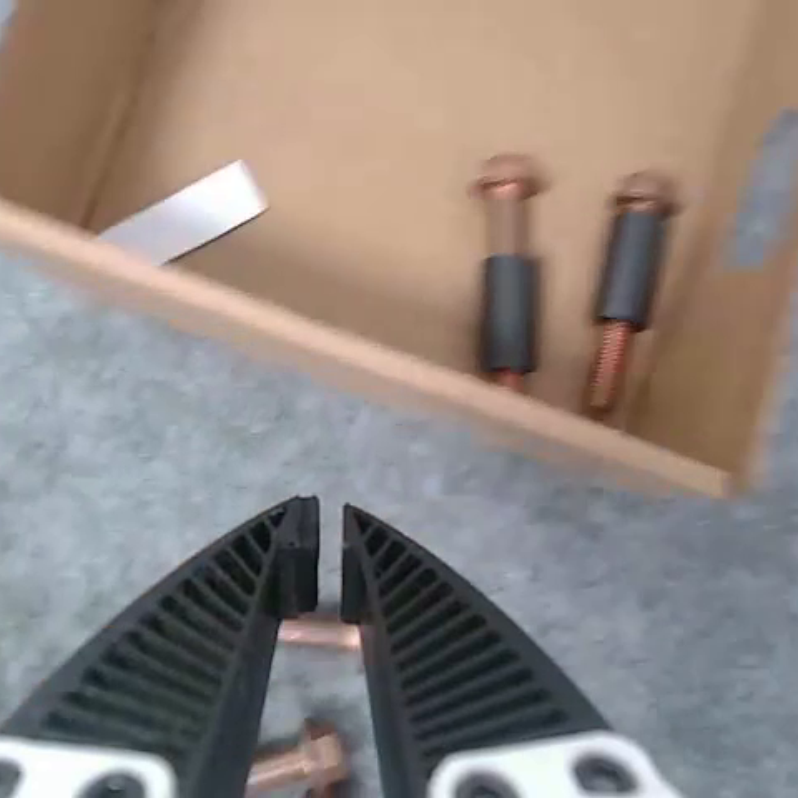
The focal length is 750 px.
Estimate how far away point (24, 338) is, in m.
0.230
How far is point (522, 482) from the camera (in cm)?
23.5
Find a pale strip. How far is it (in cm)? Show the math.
Location: (183, 218)
Edges: (170, 196), (198, 249)
Apparent span = √((198 − 170)² + (249 − 196)²) = 60 px
Physical span ≈ 1.9 cm
Depth = focal length × physical span / apparent span = 750 × 1.9 / 60 = 23.8 cm
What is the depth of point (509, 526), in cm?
23.4
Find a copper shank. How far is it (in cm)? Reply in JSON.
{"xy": [318, 632], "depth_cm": 21.7}
